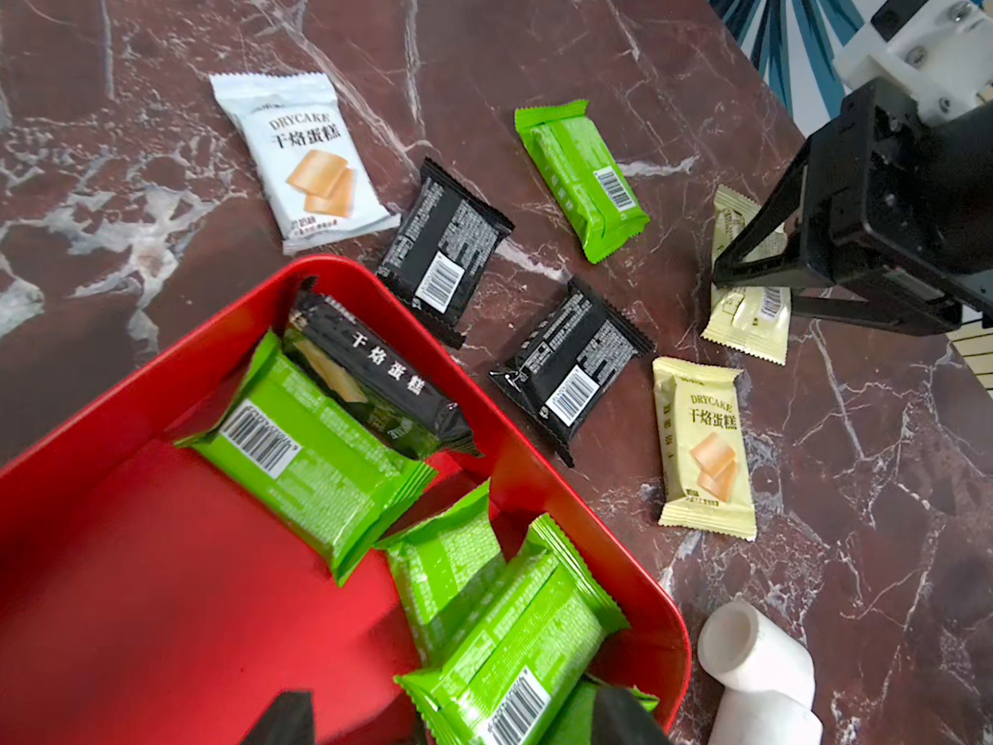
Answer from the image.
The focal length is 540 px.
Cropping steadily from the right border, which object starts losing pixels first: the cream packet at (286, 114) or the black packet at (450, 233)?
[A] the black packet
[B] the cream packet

A

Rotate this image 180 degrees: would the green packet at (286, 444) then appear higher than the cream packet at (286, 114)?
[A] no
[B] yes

B

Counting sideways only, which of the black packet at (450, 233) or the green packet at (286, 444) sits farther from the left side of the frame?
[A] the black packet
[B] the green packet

A

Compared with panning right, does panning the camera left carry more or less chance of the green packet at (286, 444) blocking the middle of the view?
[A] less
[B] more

B

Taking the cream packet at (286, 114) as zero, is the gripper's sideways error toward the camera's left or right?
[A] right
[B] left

A

